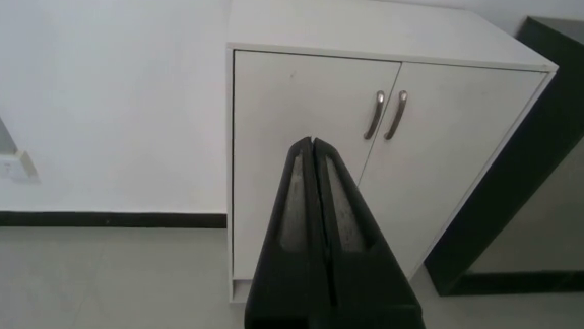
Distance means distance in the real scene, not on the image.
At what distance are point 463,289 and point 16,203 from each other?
4.645 feet

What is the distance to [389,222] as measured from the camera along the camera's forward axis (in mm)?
765

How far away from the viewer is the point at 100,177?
953 mm

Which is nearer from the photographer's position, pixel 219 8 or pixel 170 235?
pixel 219 8

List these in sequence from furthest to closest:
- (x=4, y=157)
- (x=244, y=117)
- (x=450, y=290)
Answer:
(x=450, y=290), (x=4, y=157), (x=244, y=117)

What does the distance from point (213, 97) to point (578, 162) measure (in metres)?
0.809

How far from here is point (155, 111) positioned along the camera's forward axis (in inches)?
32.58

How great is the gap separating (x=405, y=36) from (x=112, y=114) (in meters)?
0.696

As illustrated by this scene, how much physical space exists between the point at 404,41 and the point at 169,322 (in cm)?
90.6

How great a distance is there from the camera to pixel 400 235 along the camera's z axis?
0.806m

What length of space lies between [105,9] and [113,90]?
0.610 feet

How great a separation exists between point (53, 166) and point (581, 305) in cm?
172.5

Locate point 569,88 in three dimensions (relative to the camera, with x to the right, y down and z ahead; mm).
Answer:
(546, -149, 666)

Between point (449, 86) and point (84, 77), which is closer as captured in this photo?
point (449, 86)

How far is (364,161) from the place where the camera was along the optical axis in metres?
0.624

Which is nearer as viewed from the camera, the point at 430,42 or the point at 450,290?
the point at 430,42

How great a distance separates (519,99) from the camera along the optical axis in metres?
0.568

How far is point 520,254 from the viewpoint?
95.4 cm

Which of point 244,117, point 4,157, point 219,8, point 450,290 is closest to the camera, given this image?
point 244,117

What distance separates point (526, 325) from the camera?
107.3 centimetres

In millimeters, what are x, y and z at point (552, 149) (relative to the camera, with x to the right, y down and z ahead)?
(537, -30, 698)

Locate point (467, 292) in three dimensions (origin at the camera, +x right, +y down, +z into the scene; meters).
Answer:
(0.571, 0.418, 1.095)

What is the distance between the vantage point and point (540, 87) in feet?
1.825
